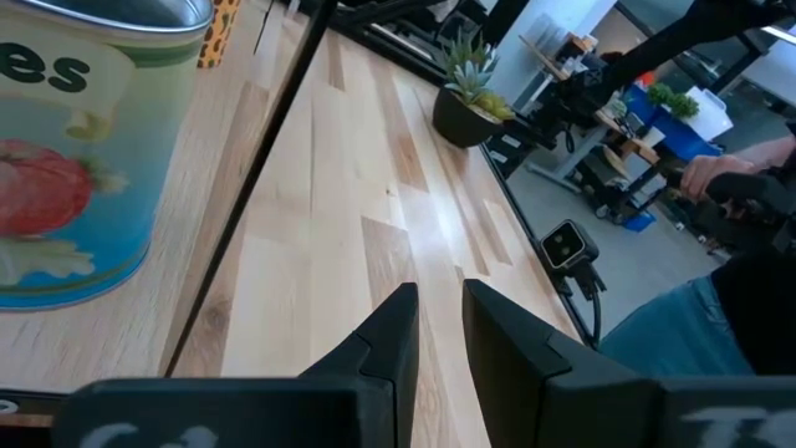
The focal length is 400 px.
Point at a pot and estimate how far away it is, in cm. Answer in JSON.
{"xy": [463, 126], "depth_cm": 54.9}
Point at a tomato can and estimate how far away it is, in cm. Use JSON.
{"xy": [97, 55], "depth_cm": 8.2}
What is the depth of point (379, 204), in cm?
36.1
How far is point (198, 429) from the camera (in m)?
0.037
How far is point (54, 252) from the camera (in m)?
0.116
